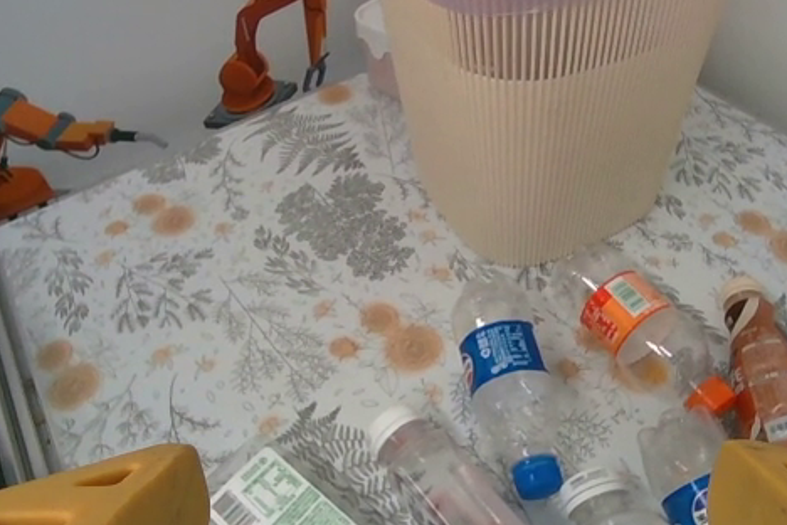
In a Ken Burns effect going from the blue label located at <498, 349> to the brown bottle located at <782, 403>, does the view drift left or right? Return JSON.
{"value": "right"}
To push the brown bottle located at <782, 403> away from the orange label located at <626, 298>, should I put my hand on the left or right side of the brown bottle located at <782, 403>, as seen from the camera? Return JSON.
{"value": "left"}
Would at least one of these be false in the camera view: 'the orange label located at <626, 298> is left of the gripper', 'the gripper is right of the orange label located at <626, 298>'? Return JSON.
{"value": "yes"}
